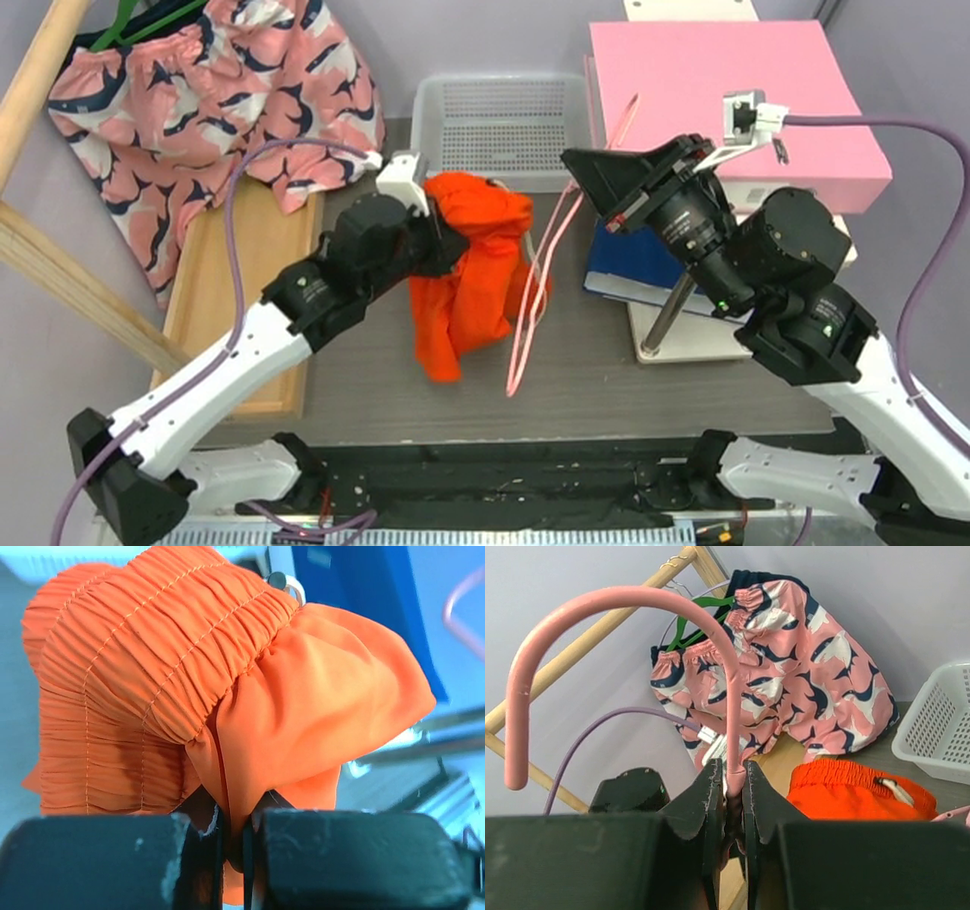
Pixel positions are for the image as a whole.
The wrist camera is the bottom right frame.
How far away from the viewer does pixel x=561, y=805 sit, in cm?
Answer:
74.7 centimeters
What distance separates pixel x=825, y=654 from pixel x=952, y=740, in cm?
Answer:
31.2 centimeters
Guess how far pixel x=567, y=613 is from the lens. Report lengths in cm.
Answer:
8.6 centimeters
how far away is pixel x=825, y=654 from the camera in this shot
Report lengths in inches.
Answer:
27.3 inches
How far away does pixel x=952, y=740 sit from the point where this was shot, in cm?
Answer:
66.7 centimeters
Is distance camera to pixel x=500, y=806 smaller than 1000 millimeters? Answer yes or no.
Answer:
Yes
